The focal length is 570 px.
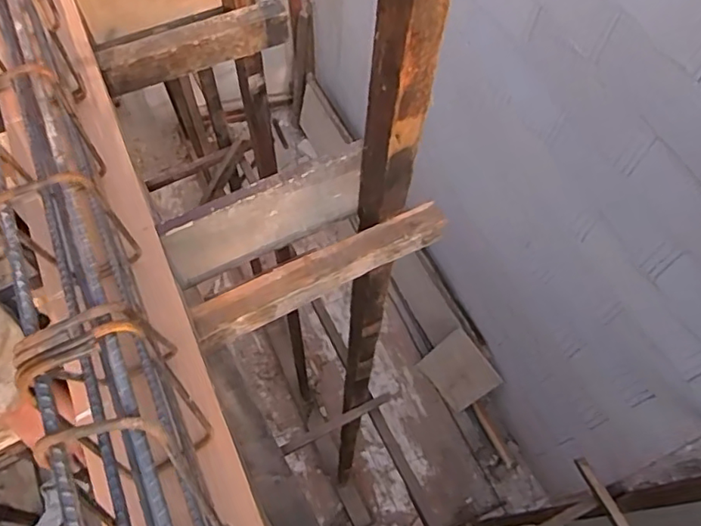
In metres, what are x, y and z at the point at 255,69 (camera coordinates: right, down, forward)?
(-0.216, -0.434, 1.274)

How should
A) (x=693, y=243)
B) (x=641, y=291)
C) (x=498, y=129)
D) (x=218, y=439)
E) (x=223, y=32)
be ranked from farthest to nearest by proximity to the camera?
(x=498, y=129), (x=641, y=291), (x=693, y=243), (x=223, y=32), (x=218, y=439)

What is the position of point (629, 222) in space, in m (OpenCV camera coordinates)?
(0.958, -0.137, 2.023)

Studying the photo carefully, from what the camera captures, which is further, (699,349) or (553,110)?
(553,110)

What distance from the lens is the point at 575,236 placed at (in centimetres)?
231.0

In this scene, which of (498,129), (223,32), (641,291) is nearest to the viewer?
(223,32)

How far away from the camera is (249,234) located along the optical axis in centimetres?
86.0

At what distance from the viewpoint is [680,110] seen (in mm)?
1646

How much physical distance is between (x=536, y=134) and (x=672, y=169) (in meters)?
0.604

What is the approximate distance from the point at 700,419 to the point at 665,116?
3.485 ft

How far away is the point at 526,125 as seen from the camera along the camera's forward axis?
228.4cm

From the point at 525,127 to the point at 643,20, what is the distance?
67.6 centimetres

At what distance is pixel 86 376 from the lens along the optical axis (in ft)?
1.728

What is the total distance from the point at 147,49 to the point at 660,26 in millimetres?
1355

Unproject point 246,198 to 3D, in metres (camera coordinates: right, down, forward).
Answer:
(-0.145, -0.088, 0.776)

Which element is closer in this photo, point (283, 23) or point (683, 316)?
point (283, 23)

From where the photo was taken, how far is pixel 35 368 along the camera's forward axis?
0.389m

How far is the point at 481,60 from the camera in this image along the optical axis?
2.334m

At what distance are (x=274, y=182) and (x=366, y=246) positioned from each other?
167 mm

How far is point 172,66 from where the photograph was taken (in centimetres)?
106.5

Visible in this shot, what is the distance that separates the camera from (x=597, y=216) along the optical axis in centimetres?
215.5

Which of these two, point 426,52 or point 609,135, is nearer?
point 426,52

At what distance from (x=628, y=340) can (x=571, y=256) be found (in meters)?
0.389
